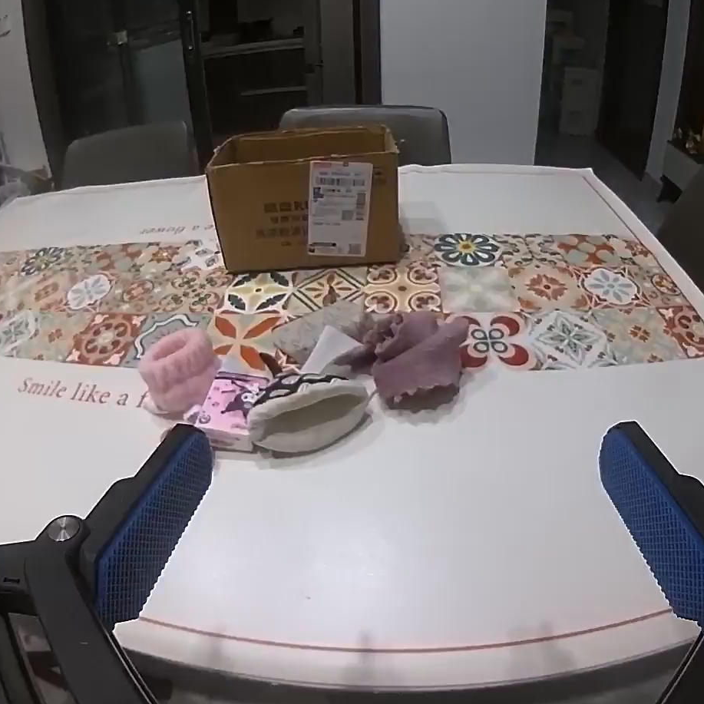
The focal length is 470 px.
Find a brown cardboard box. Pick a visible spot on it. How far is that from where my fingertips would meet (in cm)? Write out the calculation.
Where the fingertips would meet: at (408, 418), depth ~ 12.9 cm
Brown cardboard box: at (259, 173), depth ~ 52.3 cm
Forward = object depth - fingertip depth = 52.3 - 12.9 = 39.4 cm
Right of the fingertips ~ -17.0 cm
Down from the fingertips ~ -17.1 cm
Distance = sqrt(forward**2 + right**2 + down**2) = sqrt(39.4**2 + (-17.0)**2 + (-17.1)**2) = 46.2 cm
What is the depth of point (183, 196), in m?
0.833
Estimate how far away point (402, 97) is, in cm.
161.5
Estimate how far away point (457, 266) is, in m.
0.613
